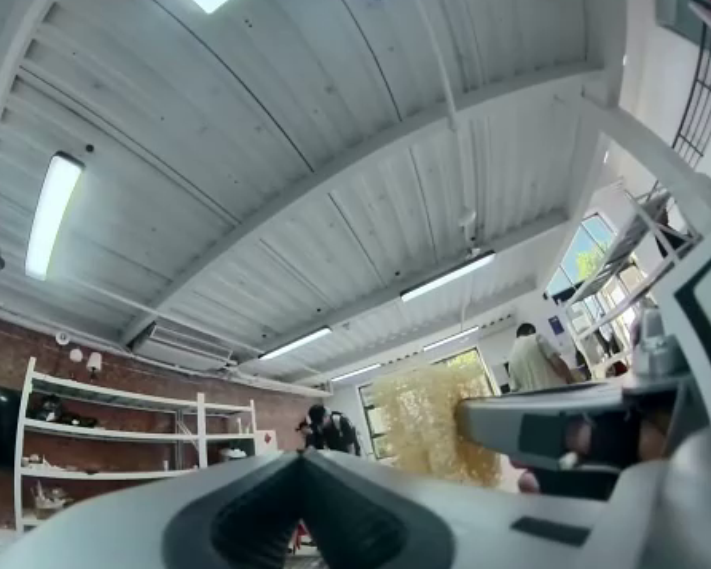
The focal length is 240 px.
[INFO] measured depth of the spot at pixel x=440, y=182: 2.2 m.
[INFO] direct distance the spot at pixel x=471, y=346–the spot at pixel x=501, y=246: 3.9 m.
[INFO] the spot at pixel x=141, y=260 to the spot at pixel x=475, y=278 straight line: 4.4 m.
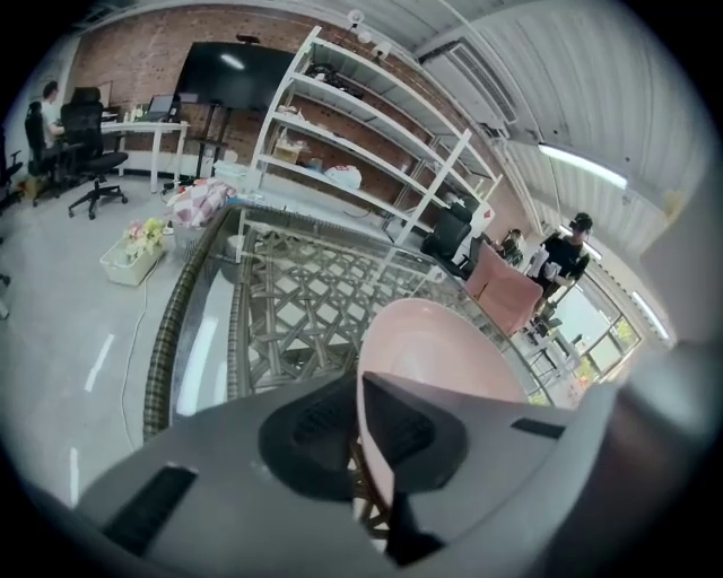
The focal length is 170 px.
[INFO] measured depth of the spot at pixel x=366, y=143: 1.9 m.
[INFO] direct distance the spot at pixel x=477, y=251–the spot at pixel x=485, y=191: 1.0 m.
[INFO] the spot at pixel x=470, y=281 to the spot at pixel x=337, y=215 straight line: 1.8 m.
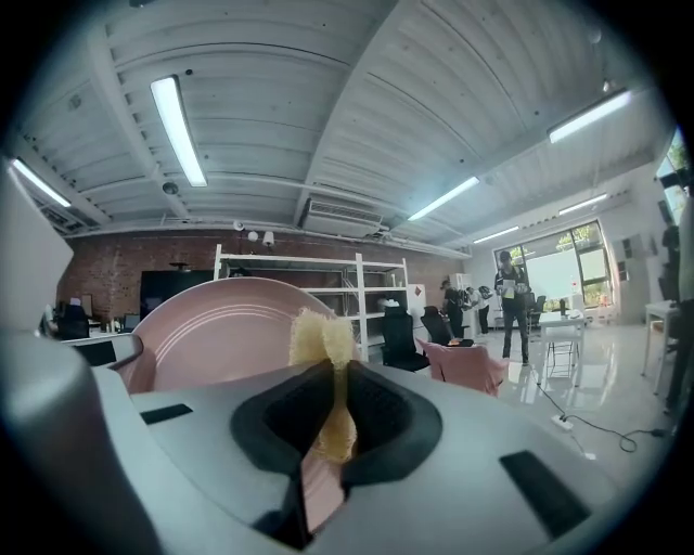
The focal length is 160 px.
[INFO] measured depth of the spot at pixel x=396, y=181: 2.1 m.
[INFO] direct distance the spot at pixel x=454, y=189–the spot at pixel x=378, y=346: 2.8 m.
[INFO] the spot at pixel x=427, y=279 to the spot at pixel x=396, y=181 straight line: 2.8 m.
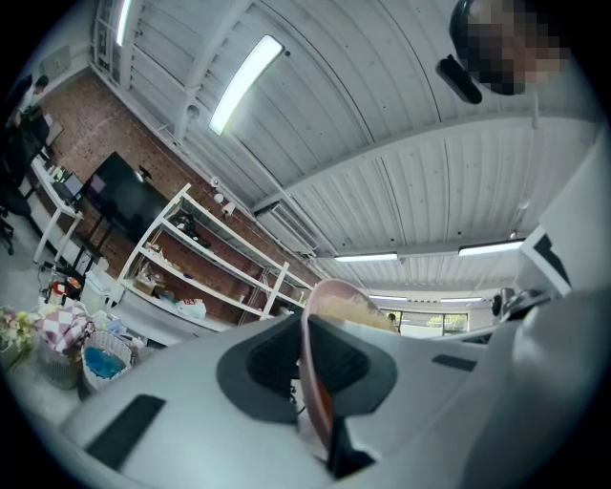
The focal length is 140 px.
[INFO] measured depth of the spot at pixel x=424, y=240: 2.1 m.
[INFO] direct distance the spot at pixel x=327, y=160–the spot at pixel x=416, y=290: 4.0 m.
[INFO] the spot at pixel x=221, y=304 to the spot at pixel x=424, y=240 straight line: 3.7 m.
